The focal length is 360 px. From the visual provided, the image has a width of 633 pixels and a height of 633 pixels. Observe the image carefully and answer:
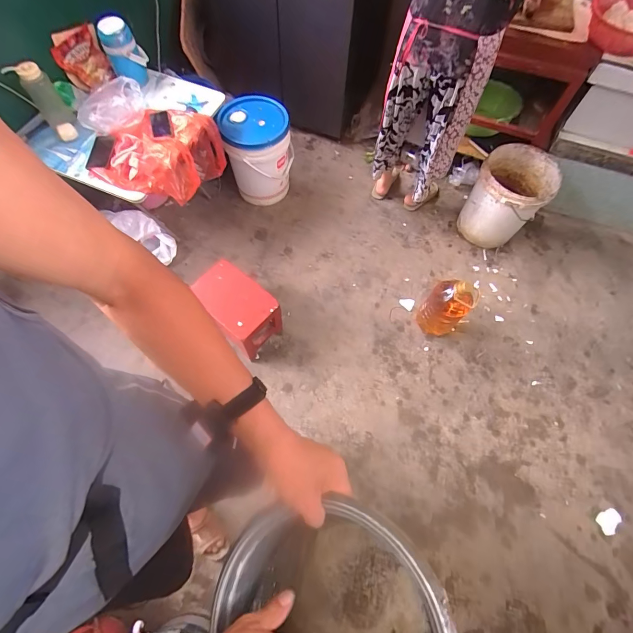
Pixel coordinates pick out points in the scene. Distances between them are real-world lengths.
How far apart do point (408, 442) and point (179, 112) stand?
1566 mm

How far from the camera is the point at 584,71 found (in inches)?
58.06

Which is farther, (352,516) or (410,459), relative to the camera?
(410,459)

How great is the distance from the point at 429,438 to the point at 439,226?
1089 mm

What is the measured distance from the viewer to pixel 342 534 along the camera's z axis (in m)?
0.522

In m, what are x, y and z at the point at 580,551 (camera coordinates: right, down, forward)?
(0.932, 0.827, 1.255)

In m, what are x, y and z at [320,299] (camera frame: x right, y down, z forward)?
(0.016, -0.076, 1.630)

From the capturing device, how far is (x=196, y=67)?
75.07 inches

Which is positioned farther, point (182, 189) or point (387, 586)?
point (182, 189)

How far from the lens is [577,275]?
1748mm

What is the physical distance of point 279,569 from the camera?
21.26 inches

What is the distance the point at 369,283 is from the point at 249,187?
75.7 cm

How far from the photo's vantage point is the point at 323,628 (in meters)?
0.496

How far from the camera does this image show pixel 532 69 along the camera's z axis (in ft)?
5.272

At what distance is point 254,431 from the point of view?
0.394 metres

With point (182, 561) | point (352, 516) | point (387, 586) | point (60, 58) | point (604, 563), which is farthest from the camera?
point (60, 58)

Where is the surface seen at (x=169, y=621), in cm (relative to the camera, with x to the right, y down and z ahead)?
(-45.4, 94.1, 110.0)

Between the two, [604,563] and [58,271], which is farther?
[604,563]

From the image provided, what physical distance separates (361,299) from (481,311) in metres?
0.565

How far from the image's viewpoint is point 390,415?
1.433 m

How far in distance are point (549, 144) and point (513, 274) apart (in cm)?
68.7

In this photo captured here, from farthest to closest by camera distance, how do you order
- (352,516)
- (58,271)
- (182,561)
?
(182,561) > (352,516) > (58,271)

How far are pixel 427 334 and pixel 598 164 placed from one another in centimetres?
115.3
